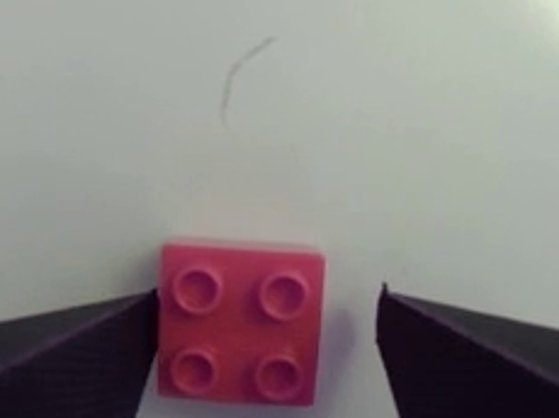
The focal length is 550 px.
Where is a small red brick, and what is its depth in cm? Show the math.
Position in the image: (244, 324)
Edge pixels: (158, 318), (320, 328)
Apparent size = √((320 - 158)² + (328 - 318)²) = 162 px
Real size ≈ 3.3 cm
Depth = focal length × real size / apparent size = 550 × 3.3 / 162 = 11.2 cm
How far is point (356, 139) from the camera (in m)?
0.123
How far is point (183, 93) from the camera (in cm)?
12.3
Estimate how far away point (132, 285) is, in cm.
12.1
